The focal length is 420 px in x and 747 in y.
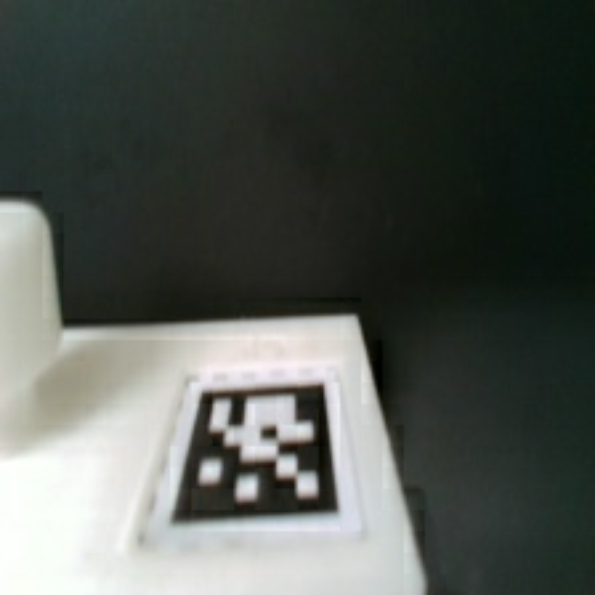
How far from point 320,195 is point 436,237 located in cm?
2.6

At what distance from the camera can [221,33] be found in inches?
3.30

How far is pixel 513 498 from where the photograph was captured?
0.101 metres

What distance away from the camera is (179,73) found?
0.085 metres

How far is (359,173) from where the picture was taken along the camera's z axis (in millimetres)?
88

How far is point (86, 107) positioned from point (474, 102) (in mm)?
79

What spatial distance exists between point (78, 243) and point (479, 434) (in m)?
0.093

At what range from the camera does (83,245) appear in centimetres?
9.1

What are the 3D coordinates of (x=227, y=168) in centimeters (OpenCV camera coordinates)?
(-1.6, -1.5, 8.8)

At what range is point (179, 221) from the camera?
9.0cm

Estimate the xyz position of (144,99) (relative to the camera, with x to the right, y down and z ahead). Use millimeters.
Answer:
(-32, -22, 86)

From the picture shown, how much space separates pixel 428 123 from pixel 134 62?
6.0 cm

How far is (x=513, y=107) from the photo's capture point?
8.6 centimetres

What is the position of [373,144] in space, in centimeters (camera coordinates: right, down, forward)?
(1.5, -1.7, 8.7)

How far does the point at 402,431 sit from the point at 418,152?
3.6 cm

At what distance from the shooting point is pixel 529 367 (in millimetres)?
95

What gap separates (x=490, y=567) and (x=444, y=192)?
5.5 cm

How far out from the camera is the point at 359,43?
0.276 feet
